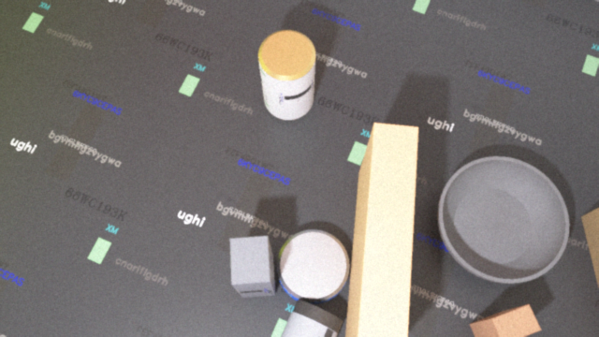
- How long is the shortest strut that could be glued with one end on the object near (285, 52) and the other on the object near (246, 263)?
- Approximately 180 millimeters.
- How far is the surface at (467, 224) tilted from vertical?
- Approximately 90 deg.
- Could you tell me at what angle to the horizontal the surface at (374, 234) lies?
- Approximately 0 deg.
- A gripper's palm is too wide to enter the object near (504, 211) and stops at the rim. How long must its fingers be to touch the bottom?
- Approximately 41 millimeters.
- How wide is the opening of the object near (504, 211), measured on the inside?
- Approximately 144 millimeters.
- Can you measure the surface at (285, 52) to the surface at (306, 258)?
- Approximately 240 millimeters.
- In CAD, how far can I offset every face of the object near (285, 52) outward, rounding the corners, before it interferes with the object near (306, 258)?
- Approximately 155 millimeters.
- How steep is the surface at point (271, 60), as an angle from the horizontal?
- Approximately 0 deg.
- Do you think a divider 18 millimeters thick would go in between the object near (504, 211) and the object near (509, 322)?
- Yes.
